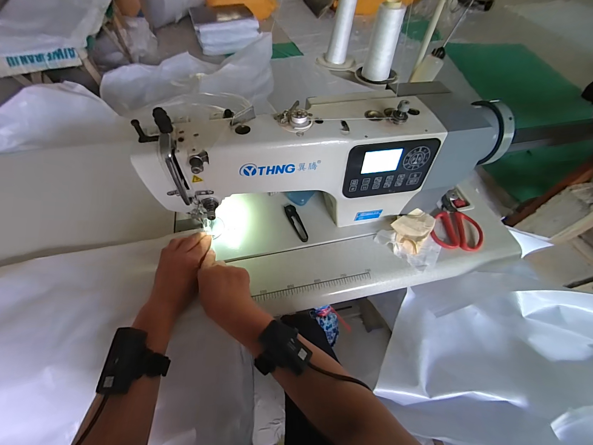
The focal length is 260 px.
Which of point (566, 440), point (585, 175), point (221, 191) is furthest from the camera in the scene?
point (585, 175)

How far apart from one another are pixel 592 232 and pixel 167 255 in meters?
1.94

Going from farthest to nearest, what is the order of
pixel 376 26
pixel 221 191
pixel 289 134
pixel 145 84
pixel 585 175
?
pixel 145 84
pixel 585 175
pixel 376 26
pixel 221 191
pixel 289 134

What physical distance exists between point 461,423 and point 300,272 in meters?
0.51

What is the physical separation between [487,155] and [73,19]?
2399mm

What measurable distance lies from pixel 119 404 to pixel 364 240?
460 millimetres

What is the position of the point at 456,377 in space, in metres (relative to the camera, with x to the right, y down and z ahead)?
(0.389, 0.378, 0.623)

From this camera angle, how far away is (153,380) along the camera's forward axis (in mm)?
351

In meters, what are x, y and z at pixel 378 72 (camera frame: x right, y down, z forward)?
(0.226, -0.411, 0.703)

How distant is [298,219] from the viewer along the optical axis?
54.9 centimetres

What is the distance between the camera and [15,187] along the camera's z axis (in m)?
0.60

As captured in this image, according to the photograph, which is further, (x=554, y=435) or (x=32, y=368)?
(x=554, y=435)

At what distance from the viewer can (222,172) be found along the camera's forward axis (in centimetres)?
37.5

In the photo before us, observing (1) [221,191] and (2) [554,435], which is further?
(2) [554,435]

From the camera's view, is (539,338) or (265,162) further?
(539,338)

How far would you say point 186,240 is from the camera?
0.47 m

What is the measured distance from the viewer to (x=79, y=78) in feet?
5.44

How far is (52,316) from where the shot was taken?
409mm

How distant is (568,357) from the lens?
0.51m

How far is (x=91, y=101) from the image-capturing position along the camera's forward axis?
1.08 m

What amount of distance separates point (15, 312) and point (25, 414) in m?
0.15

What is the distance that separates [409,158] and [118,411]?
519 millimetres

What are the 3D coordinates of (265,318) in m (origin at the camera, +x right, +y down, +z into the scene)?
(-0.048, 0.147, 0.393)
